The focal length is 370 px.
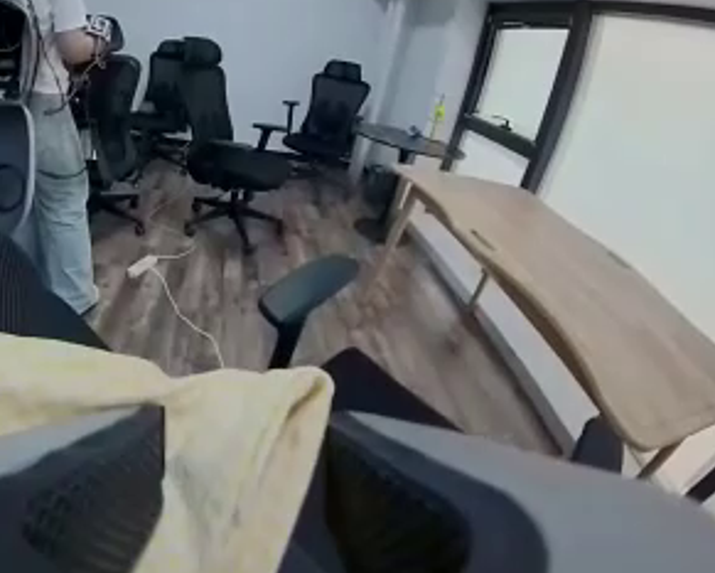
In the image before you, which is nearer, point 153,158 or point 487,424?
point 487,424

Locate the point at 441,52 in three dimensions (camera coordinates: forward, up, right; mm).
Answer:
(2765, 1829, 778)

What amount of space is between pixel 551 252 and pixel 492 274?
330mm

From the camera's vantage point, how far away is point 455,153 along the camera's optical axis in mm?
2748

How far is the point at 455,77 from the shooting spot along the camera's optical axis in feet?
9.280

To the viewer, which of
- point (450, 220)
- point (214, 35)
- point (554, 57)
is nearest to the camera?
point (450, 220)

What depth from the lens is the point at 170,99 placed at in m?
2.853

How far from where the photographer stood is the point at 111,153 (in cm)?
160.1

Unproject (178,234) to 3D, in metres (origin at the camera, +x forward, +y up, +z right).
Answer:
(2.225, 0.327, -1.163)

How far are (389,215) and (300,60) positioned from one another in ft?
5.971

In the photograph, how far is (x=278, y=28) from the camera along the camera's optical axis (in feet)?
10.019

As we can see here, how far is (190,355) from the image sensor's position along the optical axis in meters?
1.518

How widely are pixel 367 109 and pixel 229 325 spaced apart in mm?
2757

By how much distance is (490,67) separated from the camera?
2.756 metres

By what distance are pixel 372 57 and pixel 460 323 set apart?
276.3cm

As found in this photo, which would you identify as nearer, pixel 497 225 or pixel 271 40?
pixel 497 225

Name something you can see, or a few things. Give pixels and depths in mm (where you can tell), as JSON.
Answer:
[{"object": "person", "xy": [45, 79]}, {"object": "long wooden table", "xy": [573, 301], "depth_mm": 1005}]

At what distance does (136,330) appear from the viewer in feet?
4.928
